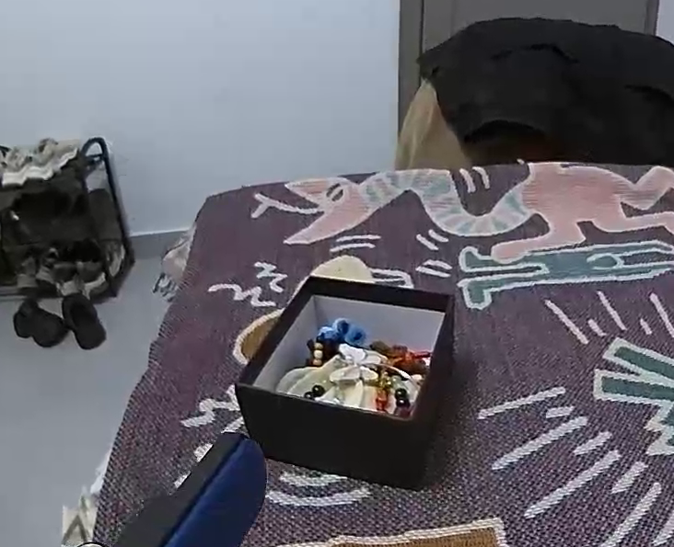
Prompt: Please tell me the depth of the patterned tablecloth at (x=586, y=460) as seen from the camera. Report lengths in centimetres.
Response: about 30.5 cm

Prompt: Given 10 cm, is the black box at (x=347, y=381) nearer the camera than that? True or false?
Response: false

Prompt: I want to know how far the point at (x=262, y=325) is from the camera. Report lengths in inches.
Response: about 17.8 in

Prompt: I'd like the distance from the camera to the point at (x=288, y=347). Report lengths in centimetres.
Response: about 36.9 cm

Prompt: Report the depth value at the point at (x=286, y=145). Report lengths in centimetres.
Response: about 188.4 cm

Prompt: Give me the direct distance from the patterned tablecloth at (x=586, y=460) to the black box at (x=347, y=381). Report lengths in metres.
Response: about 0.153 m

